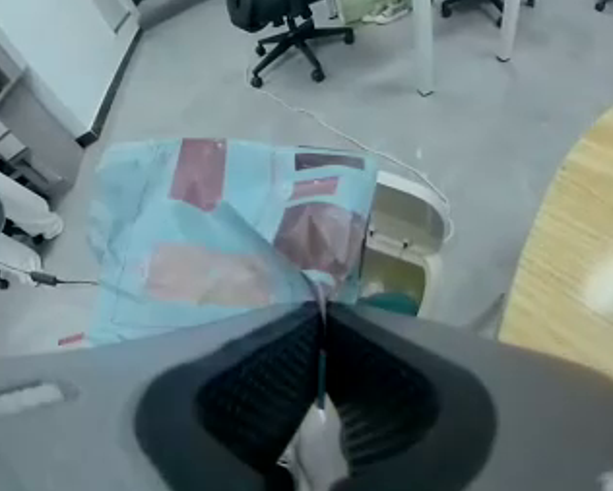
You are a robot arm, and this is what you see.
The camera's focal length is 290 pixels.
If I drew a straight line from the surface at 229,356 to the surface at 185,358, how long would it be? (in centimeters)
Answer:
1.1 cm
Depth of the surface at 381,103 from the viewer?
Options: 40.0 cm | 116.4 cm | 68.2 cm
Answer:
116.4 cm
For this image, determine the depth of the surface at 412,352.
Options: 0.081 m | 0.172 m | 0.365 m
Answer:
0.081 m
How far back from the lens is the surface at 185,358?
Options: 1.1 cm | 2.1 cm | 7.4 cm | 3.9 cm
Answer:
7.4 cm
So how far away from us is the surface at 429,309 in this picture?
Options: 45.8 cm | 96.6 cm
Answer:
45.8 cm
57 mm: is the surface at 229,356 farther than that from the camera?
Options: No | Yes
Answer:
Yes
